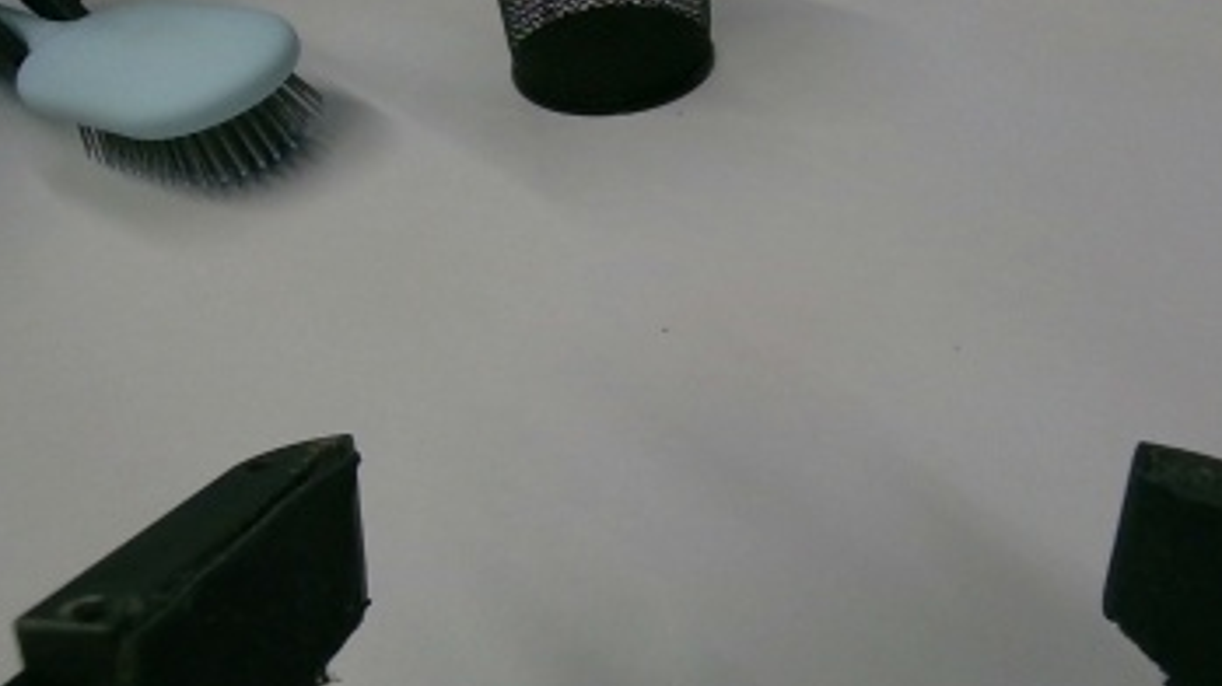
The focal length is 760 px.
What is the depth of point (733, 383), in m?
0.20
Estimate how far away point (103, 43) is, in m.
0.28
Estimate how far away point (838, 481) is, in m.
0.18
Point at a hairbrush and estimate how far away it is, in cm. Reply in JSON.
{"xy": [162, 71], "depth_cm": 26.2}
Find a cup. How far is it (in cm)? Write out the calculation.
Pixel: (603, 43)
Endpoints: (509, 49), (712, 49)
Span in pixels = 712 - 509 = 203 px
Physical span ≈ 7.9 cm
Distance = focal length × physical span / span in pixels = 760 × 7.9 / 203 = 29.6 cm
